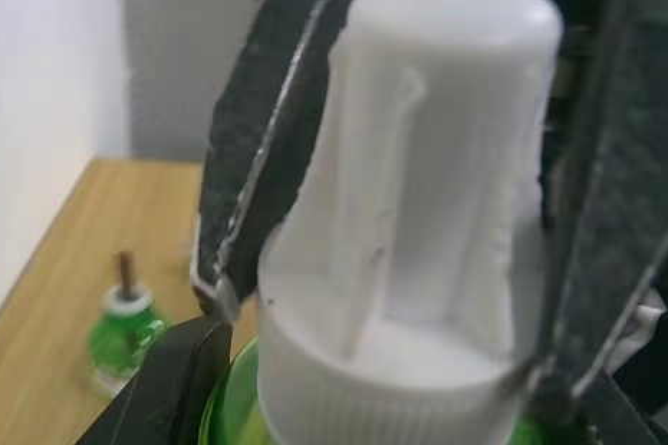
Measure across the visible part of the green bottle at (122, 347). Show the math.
True span: about 6.0 cm
Opposite edges: (104, 396), (145, 288)
Apparent span = sqrt((145 - 104)^2 + (396 - 288)^2) = 116 px
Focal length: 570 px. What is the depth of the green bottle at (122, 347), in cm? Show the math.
Depth = focal length * true span / apparent span = 570 * 6.0 / 116 = 29.5 cm
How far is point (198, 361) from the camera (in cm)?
7.2
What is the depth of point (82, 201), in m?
0.453
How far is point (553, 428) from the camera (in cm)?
6.8
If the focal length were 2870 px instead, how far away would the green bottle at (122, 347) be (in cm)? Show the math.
Depth = focal length * true span / apparent span = 2870 * 6.0 / 116 = 148.4 cm
